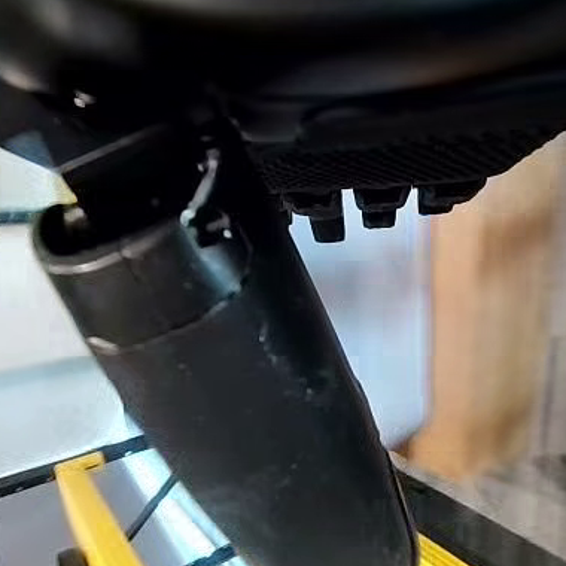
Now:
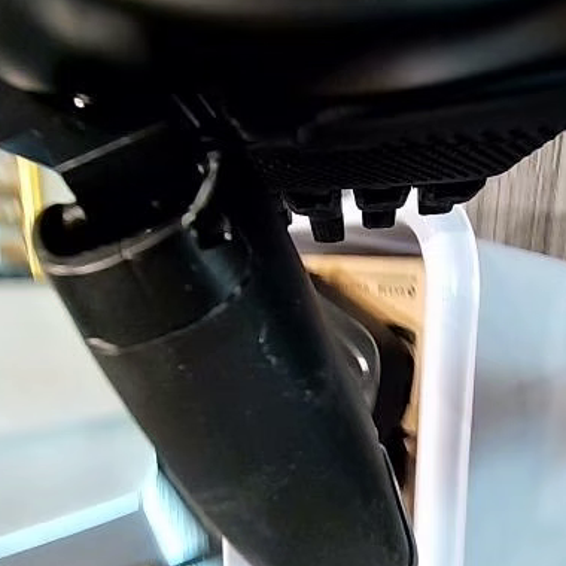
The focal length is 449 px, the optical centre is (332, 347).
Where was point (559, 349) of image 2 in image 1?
hidden
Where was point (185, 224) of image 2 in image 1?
on the gripper
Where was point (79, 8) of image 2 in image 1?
on the gripper
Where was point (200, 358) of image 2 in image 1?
on the gripper
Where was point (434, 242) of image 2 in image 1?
hidden
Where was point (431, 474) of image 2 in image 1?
hidden
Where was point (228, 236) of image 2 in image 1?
on the gripper
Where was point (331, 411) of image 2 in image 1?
on the gripper
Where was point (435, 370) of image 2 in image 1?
hidden
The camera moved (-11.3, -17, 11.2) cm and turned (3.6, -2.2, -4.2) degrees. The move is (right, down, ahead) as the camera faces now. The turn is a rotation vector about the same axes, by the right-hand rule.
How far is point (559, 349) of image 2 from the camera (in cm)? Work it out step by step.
In image 1: hidden, so can't triangulate
Depth by eye ≈ 40.3 cm
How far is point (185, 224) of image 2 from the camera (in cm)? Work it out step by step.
In image 1: it moves with the camera, so can't triangulate
Depth by eye ≈ 5.4 cm
